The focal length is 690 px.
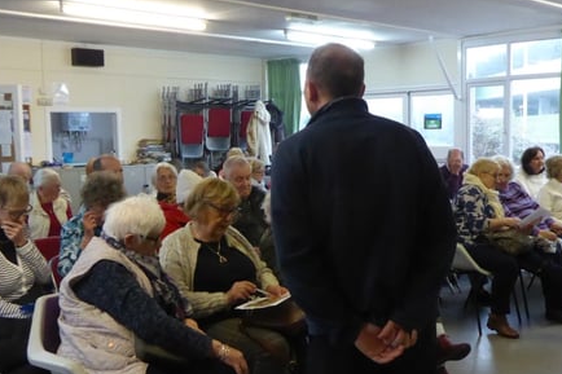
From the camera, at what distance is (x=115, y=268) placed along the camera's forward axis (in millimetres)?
2376

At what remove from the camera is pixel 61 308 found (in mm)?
2451

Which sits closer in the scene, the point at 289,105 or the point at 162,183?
the point at 162,183

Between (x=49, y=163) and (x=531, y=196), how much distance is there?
18.2 ft

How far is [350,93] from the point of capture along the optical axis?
1793mm

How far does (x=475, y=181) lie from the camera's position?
4.77 m

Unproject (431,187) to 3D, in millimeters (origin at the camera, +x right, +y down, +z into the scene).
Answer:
(388, 0, 1760)

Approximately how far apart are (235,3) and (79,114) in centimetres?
364

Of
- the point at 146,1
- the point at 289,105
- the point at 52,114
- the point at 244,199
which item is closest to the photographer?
the point at 244,199

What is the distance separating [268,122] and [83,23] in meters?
3.27

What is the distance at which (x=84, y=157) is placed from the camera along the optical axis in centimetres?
946

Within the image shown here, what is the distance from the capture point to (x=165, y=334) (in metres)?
2.38

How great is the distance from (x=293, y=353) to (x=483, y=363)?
1549 millimetres

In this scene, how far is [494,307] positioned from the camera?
4.59 meters

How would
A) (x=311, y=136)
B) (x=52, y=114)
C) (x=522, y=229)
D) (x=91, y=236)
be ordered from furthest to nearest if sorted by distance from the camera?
(x=52, y=114)
(x=522, y=229)
(x=91, y=236)
(x=311, y=136)

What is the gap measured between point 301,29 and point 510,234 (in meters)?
4.24

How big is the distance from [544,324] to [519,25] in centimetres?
440

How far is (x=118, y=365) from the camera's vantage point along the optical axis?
235 centimetres

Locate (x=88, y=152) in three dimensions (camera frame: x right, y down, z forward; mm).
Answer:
(-2582, -466, 9534)

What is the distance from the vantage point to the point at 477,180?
477 centimetres

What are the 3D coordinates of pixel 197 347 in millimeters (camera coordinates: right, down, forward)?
(-292, 565, 2444)

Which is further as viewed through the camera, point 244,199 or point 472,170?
point 472,170

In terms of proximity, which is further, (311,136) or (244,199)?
(244,199)
